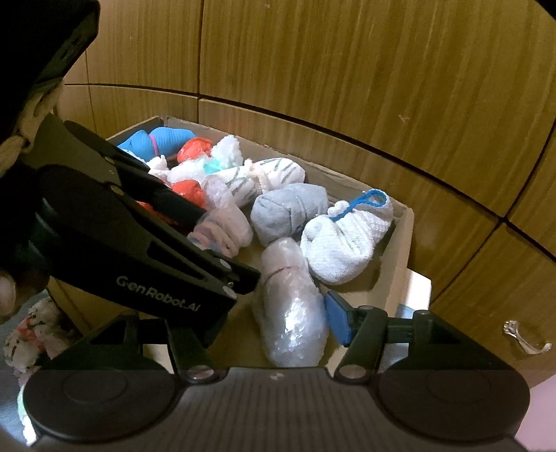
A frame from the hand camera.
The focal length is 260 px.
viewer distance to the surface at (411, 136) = 0.16 m
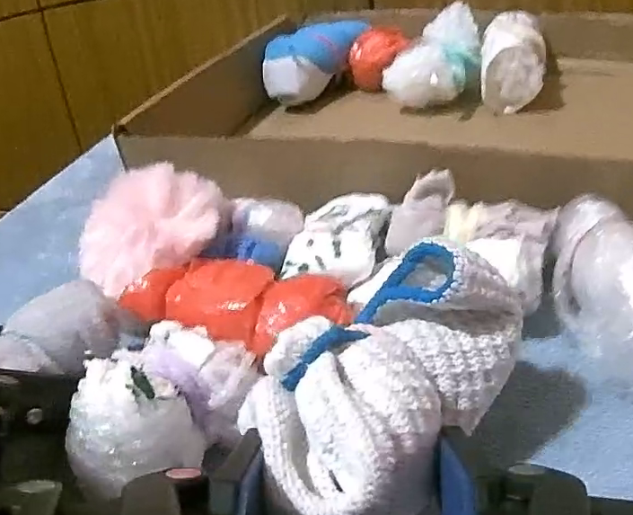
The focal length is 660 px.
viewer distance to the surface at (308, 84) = 0.42 m
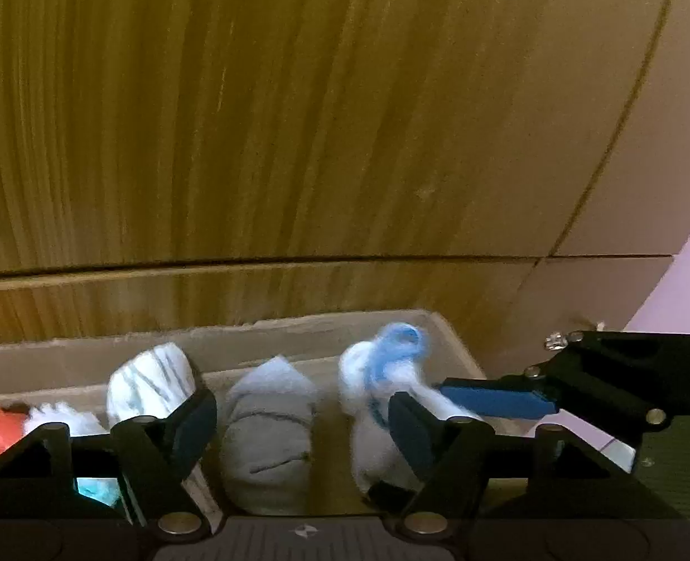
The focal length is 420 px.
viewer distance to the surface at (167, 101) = 0.11 m
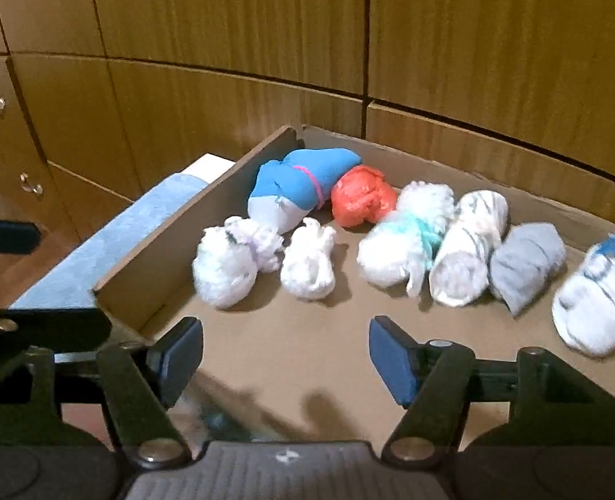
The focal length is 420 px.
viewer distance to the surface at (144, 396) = 0.07 m
